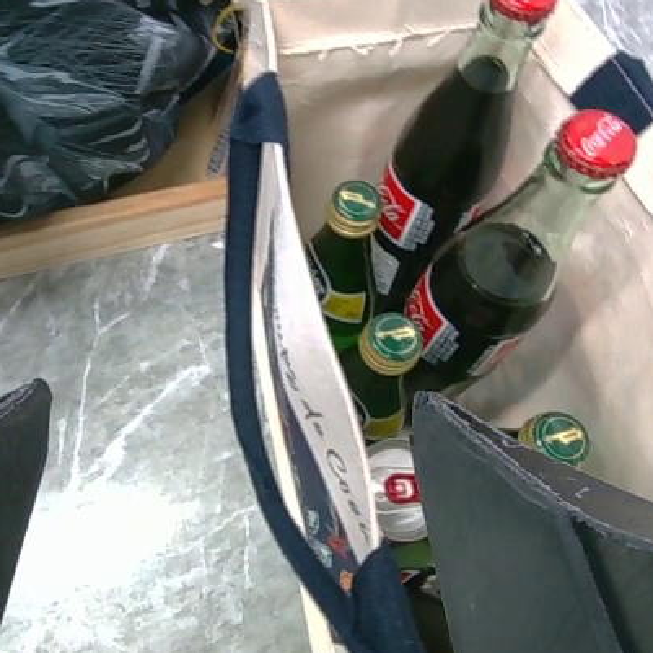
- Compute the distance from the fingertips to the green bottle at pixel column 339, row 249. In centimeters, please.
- 22 centimeters.
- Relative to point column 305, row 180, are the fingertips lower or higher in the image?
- Lower.
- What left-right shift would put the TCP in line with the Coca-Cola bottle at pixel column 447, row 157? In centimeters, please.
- Right by 10 centimeters.
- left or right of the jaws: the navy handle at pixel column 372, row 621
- Right.
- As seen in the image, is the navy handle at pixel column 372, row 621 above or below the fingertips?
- Below.
